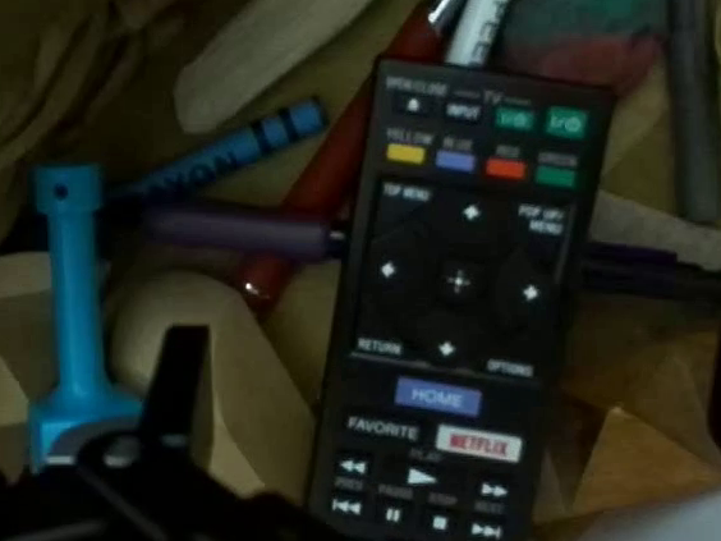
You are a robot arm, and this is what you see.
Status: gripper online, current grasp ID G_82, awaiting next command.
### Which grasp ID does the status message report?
The status message reports grasp ID G_82.

### Give the depth of the dark rod at column 689, row 24 relative to the camera. Round it. Say it as you would aloud.
eight inches

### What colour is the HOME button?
Blue-purple

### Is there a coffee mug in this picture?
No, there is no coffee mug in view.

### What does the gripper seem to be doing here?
Reaching into a cluttered pile

